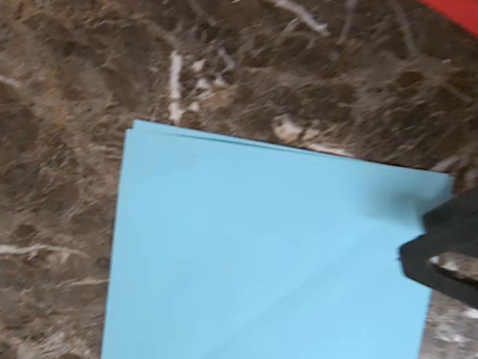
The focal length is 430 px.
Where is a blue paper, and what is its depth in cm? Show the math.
Position in the image: (265, 314)
Edges: (109, 285), (420, 339)
Span in pixels = sqrt((420 - 109)**2 + (339 - 285)**2) = 316 px
True span ~ 18.9 cm
Depth = focal length * true span / span in pixels = 430 * 18.9 / 316 = 25.7 cm
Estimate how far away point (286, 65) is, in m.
0.251
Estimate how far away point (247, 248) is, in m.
0.260
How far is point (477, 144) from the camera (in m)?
0.240
